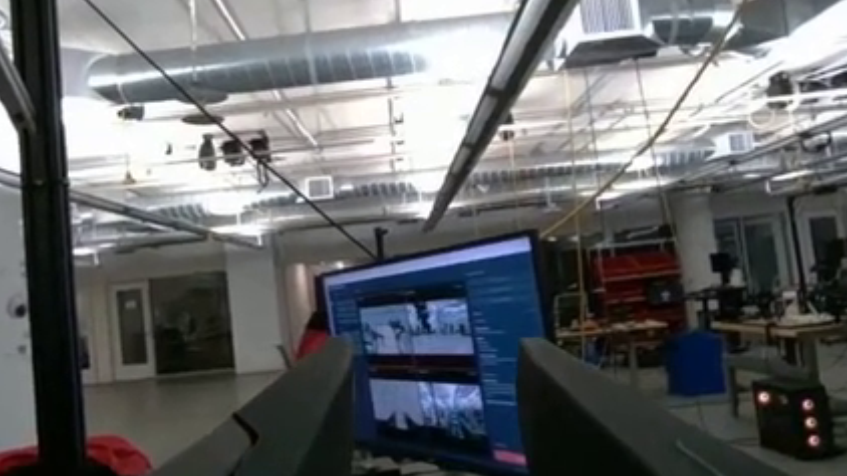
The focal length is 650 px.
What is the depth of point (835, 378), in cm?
526.7
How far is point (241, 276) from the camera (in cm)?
605.1
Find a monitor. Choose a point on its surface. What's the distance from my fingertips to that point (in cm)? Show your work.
Where the fingertips would meet: pixel (437, 361), depth: about 10.9 cm
Monitor: pixel (438, 310), depth: about 126.0 cm
Forward = object depth - fingertip depth = 126.0 - 10.9 = 115.1 cm
Right of the fingertips: about 11.4 cm
Down from the fingertips: about 9.7 cm
Straight-line distance = sqrt(forward^2 + right^2 + down^2) = sqrt(115.1^2 + 11.4^2 + 9.7^2) = 116.1 cm
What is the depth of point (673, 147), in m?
5.966
